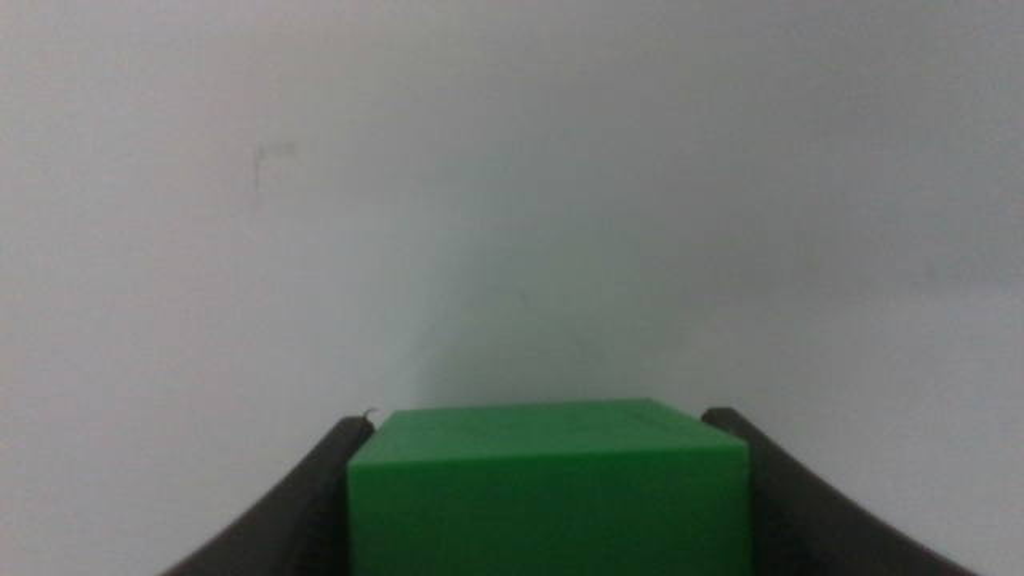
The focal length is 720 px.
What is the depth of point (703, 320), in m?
0.161
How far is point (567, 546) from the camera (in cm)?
9.5
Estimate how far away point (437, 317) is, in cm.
15.7
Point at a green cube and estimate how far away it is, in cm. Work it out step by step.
Position in the image: (592, 488)
Opposite edges: (349, 488), (748, 488)
Size in the image = 748 - 349 = 399 px
Physical size ~ 5.2 cm
Depth = focal length * physical size / size in the image = 720 * 5.2 / 399 = 9.4 cm
